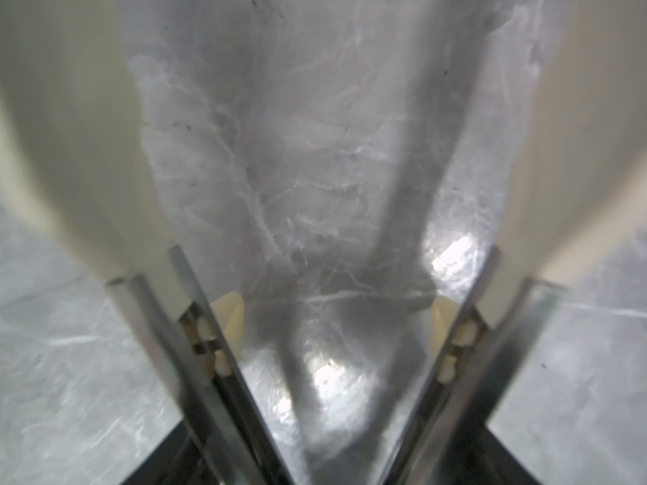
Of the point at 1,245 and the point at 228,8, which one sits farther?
the point at 1,245

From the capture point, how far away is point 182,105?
0.285ft

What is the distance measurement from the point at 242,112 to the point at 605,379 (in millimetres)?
149

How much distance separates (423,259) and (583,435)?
87mm

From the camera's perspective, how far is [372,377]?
104mm

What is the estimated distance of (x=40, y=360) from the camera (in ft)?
0.372

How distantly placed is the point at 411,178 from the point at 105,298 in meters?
0.115

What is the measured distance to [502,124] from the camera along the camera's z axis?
0.266 feet

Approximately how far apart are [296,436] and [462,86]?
5.06 inches

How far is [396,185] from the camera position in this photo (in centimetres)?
8.7

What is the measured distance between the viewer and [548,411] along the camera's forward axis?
0.334ft

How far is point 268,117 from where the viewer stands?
0.281ft

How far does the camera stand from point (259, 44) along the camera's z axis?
0.081 metres

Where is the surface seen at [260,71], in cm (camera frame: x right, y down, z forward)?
(-1.9, -4.8, 8.3)

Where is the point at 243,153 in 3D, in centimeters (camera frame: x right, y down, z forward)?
(-2.5, -2.6, 8.9)

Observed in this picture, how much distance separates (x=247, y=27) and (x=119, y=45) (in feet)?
0.129

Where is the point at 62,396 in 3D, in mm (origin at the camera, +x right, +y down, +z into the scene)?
(-104, 57, 117)

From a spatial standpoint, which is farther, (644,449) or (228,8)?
(644,449)

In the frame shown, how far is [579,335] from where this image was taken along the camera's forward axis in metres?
0.094

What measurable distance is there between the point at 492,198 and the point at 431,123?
0.029 metres

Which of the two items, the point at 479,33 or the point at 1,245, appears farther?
the point at 1,245
